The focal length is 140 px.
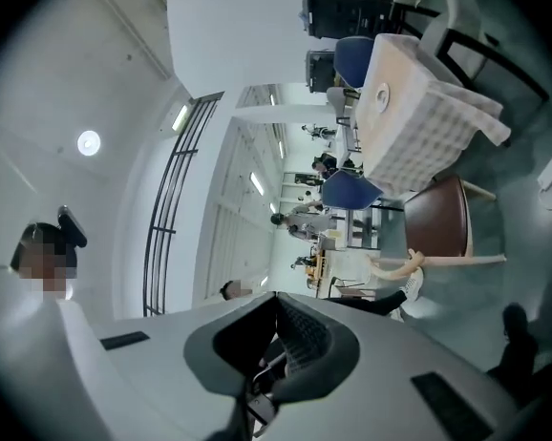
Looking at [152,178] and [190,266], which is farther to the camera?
[152,178]

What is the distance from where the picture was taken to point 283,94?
14.232ft

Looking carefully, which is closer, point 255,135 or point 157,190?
point 157,190

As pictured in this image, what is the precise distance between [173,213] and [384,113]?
2.87 metres

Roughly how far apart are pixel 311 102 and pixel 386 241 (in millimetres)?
5739

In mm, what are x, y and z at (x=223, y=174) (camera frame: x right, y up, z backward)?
(-1031, 920, -2700)

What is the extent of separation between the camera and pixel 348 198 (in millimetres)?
1281

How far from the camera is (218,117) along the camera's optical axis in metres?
2.24

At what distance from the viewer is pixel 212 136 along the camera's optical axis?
215.4 centimetres

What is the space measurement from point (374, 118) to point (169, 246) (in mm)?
2926

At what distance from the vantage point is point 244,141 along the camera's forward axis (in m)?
3.44

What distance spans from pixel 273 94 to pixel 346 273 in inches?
240.69

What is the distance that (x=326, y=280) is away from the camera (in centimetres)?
511.0

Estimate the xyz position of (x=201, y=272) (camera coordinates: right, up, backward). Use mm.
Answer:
(-1092, -756, -1898)

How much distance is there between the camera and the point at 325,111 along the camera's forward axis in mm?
1924

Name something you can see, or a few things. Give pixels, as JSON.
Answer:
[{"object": "chair", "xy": [444, 219]}]

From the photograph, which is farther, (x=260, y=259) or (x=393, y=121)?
(x=260, y=259)

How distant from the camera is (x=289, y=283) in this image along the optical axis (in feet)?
17.35
